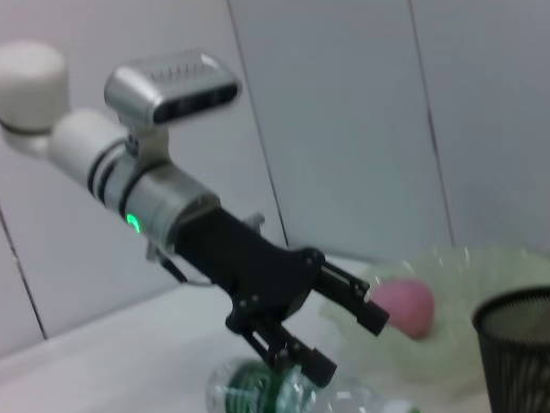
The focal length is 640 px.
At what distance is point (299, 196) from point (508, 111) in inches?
17.47

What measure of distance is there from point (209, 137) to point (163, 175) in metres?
0.548

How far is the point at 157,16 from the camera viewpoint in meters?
0.955

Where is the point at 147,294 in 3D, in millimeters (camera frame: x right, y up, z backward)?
(-193, -135, -977)

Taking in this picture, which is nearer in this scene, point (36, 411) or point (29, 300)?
point (36, 411)

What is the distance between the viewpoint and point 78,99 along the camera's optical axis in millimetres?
905

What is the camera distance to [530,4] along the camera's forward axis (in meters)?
0.554

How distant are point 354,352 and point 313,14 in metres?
0.437

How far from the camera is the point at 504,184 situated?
0.636m

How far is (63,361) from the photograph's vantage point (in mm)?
798

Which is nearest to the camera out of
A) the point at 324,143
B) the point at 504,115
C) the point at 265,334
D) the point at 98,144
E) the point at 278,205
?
the point at 265,334

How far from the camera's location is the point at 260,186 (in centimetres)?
106.2

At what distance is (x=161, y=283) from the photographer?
0.987 meters

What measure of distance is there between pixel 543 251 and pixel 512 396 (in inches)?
11.38

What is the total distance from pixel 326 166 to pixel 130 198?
1.565 feet

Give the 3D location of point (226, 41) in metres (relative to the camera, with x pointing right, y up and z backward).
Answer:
(-0.076, 0.256, -1.011)

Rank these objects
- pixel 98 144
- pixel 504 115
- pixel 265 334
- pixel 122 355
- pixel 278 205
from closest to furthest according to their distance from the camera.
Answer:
pixel 265 334 < pixel 98 144 < pixel 504 115 < pixel 122 355 < pixel 278 205

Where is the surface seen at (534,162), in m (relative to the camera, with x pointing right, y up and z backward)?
(0.242, 0.041, -0.597)

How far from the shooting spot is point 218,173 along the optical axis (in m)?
1.021

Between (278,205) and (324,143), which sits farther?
(278,205)

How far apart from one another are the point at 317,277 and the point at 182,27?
640 mm

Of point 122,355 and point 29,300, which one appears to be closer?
point 122,355

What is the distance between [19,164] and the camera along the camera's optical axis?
873mm
